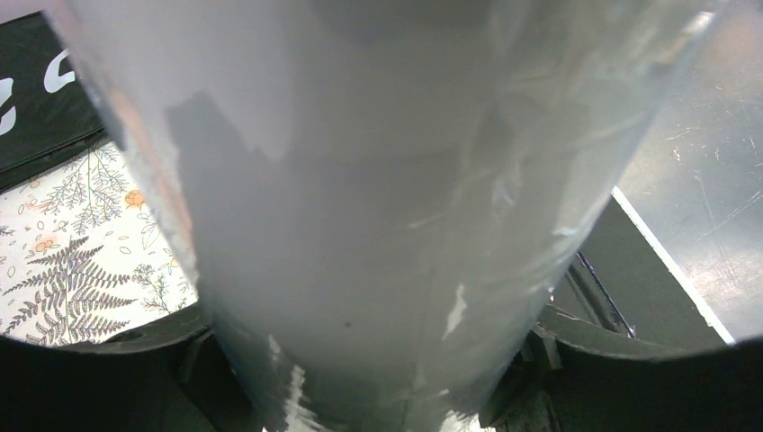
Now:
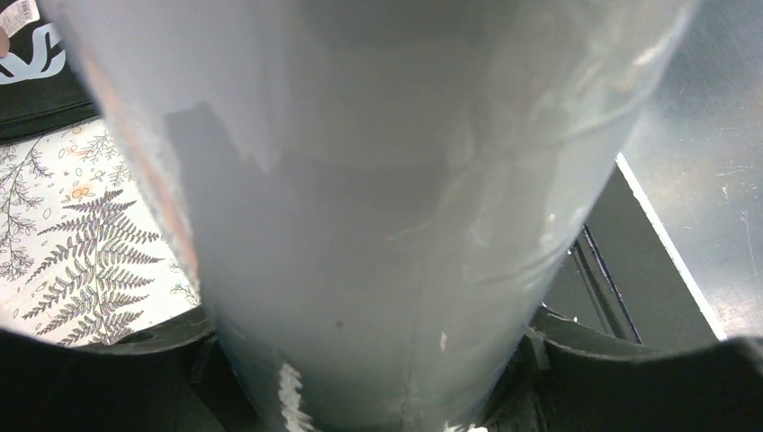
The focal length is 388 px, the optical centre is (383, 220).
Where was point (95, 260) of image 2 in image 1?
[66, 311]
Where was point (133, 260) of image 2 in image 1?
[106, 305]
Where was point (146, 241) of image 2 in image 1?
[117, 284]
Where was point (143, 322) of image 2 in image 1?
hidden
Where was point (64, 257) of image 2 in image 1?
[33, 313]
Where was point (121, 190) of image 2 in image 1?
[86, 237]
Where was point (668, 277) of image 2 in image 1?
[634, 243]
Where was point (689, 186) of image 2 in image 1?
[643, 154]
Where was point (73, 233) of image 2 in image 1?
[40, 287]
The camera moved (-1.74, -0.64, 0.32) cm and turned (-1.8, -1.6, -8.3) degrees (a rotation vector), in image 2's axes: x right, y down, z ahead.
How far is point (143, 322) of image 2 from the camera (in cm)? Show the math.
In image 1: hidden, so can't triangulate
Depth by eye ≈ 28.5 cm
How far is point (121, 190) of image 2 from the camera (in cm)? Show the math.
In image 1: (86, 237)
Lens distortion: small
Corrected for the turn = (86, 237) rotated by (1.8, 1.6, 8.3) degrees = (104, 183)
Shift in x = 104 − 121 = -17 px
Pixels from centre = 104 − 383 = -279 px
Depth = (focal length × move right − pixels from centre × move ahead) ÷ shift = (388 × (-1.74) − (-279) × 0.32) ÷ (-17) = (-675.12 − (-89.28)) ÷ (-17) = -585.84 ÷ (-17) = 34.5 cm
